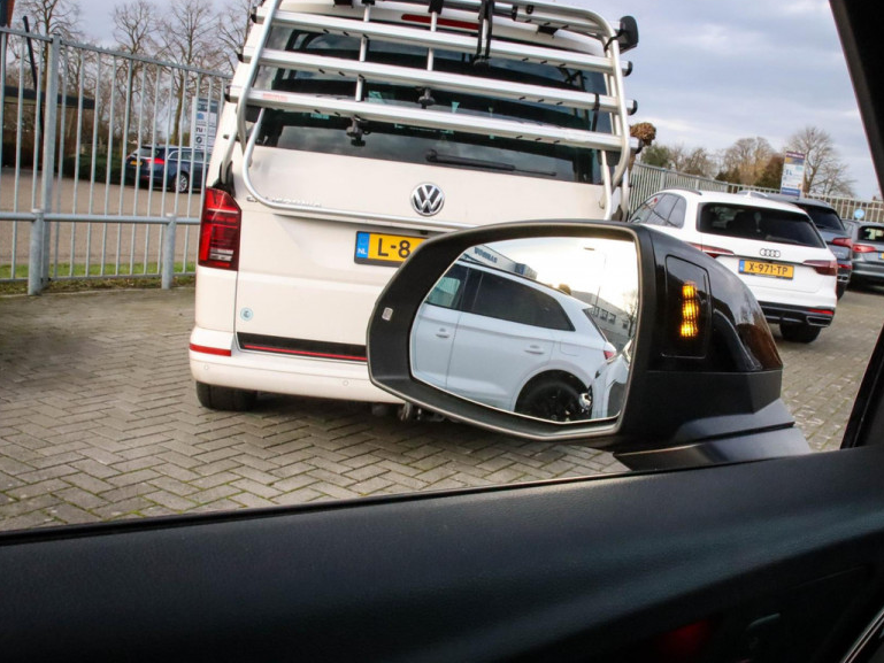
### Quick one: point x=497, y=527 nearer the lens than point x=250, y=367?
Yes.

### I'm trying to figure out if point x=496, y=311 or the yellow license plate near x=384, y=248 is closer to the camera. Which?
Point x=496, y=311.

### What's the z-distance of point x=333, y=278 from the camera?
16ft.

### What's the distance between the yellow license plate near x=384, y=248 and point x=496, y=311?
7ft.

